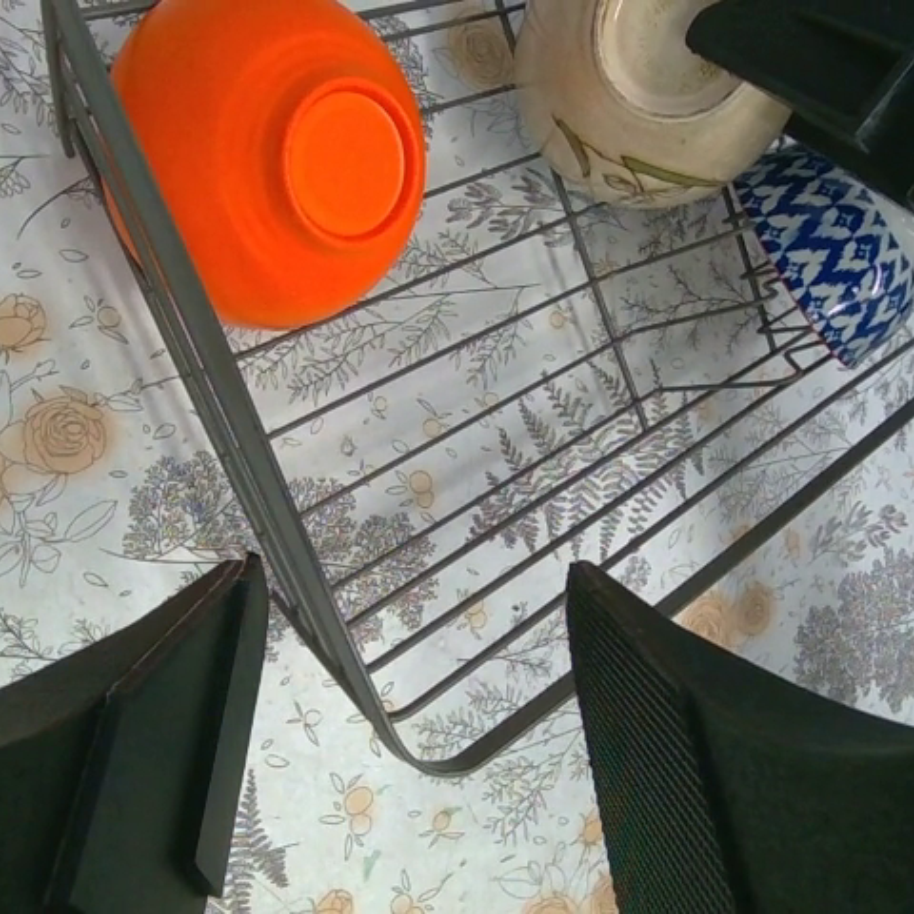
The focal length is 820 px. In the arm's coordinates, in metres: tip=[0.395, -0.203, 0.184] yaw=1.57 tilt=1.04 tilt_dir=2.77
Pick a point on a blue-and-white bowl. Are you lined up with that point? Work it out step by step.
Blue-and-white bowl: at (842, 238)
Where the gripper would land if it went straight down: (166, 540)
Offset right in the picture ≈ 0.254 m
Offset up in the picture ≈ 0.127 m
Picture right, in the arm's axes = (cos(yaw), sin(yaw)) = (cos(1.57), sin(1.57)) = (0.001, 1.000)
Picture up, in the arm's axes = (-sin(yaw), cos(yaw)) = (-1.000, 0.001)
Move = offset right × picture right + offset up × picture up = 0.254 × (0.001, 1.000) + 0.127 × (-1.000, 0.001) = (-0.127, 0.254) m
Target = tip + move = (0.395, -0.203) + (-0.127, 0.254) = (0.268, 0.051) m
Length of the move = √((-0.127)² + 0.254²) = 0.284 m
Lined up (within 0.02 m)? 0.284 ≥ 0.02, so no
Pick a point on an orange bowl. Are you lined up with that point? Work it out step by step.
Orange bowl: at (265, 94)
Where the gripper would land if it went straight down: (166, 540)
Offset right in the picture ≈ 0.001 m
Offset up in the picture ≈ 0.126 m
Picture right, in the arm's axes = (cos(yaw), sin(yaw)) = (cos(1.57), sin(1.57)) = (0.001, 1.000)
Picture up, in the arm's axes = (-sin(yaw), cos(yaw)) = (-1.000, 0.001)
Move = offset right × picture right + offset up × picture up = 0.001 × (0.001, 1.000) + 0.126 × (-1.000, 0.001) = (-0.126, 0.001) m
Target = tip + move = (0.395, -0.203) + (-0.126, 0.001) = (0.269, -0.202) m
Length of the move = √((-0.126)² + 0.001²) = 0.126 m
Lined up (within 0.02 m)? 0.126 ≥ 0.02, so no
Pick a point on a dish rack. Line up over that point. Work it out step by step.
Dish rack: at (589, 499)
Where the gripper would land if it went straight down: (166, 540)
Offset right in the picture ≈ 0.202 m
Offset up in the picture ≈ 0.017 m
Picture right, in the arm's axes = (cos(yaw), sin(yaw)) = (cos(1.57), sin(1.57)) = (0.001, 1.000)
Picture up, in the arm's axes = (-sin(yaw), cos(yaw)) = (-1.000, 0.001)
Move = offset right × picture right + offset up × picture up = 0.202 × (0.001, 1.000) + 0.017 × (-1.000, 0.001) = (-0.017, 0.202) m
Target = tip + move = (0.395, -0.203) + (-0.017, 0.202) = (0.378, -0.001) m
Length of the move = √((-0.017)² + 0.202²) = 0.203 m
Lined up already (within 0.02 m)? 0.203 ≥ 0.02, so no
